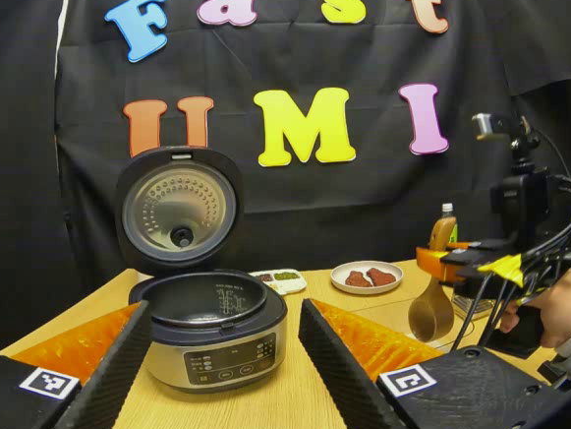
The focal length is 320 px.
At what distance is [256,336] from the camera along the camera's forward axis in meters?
0.377

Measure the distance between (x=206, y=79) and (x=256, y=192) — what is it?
0.463 metres

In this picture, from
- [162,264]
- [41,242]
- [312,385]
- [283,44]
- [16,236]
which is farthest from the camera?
[283,44]

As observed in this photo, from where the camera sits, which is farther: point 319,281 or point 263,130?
point 263,130

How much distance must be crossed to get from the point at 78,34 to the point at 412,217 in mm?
1471

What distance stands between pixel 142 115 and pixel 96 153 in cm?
21.7

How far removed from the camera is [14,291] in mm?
689

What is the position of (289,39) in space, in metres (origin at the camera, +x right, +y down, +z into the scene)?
(0.037, -0.683, 0.941)

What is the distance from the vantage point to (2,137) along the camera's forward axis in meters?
0.632

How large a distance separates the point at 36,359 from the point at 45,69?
3.875ft

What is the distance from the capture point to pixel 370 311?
2.054 ft

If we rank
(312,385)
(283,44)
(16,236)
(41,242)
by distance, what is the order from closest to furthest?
1. (312,385)
2. (16,236)
3. (41,242)
4. (283,44)

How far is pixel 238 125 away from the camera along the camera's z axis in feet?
3.176

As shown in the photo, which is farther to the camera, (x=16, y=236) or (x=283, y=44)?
(x=283, y=44)

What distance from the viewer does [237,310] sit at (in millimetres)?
528

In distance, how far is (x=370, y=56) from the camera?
0.970m

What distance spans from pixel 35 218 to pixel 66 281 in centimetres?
28.6

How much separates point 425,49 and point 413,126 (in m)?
0.358

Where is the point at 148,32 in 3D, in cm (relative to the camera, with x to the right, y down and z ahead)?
(-47.1, -72.9, 86.2)

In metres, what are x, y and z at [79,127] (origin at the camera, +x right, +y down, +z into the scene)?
(-0.708, -0.324, 0.871)

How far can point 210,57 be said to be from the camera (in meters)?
0.915

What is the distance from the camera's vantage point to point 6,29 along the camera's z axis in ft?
1.695

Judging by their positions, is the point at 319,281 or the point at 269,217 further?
the point at 269,217
